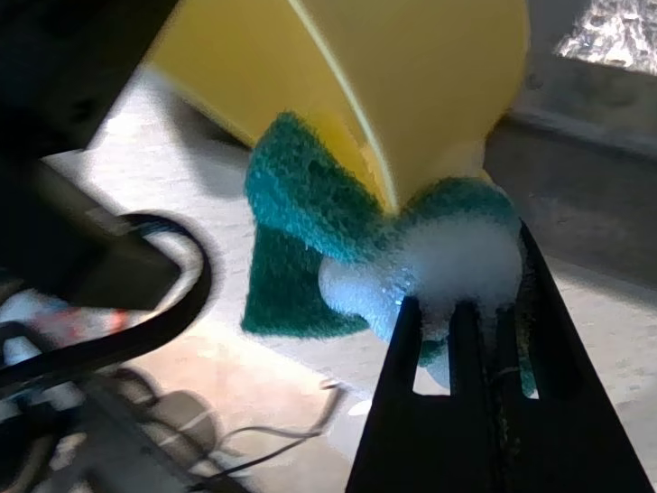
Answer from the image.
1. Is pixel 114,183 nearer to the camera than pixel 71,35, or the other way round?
pixel 71,35
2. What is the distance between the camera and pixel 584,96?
about 377mm
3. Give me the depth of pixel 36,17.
about 140mm
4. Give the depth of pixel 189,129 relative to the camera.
about 314mm
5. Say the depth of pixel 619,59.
about 358mm
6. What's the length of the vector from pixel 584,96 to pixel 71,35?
about 336mm
